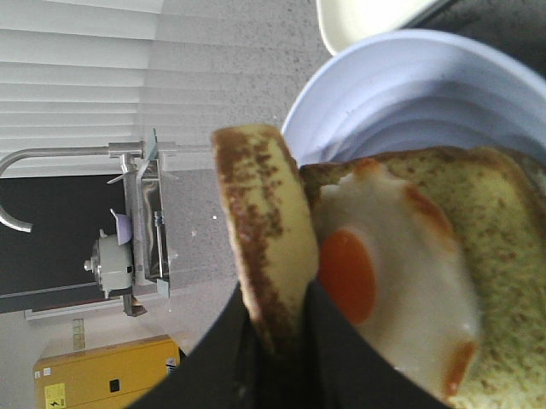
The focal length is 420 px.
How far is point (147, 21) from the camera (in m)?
0.804
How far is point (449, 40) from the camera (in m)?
0.129
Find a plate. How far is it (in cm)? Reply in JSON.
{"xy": [403, 89], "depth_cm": 17.7}
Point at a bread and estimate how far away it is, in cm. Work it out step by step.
Pixel: (264, 202)
Opposite edges: (247, 125), (298, 355)
Size in pixels = sqrt((298 - 247)^2 + (355 - 125)^2) = 236 px
True size ≈ 5.3 cm
Depth = focal length * true size / size in pixels = 420 * 5.3 / 236 = 9.4 cm
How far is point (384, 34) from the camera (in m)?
0.158
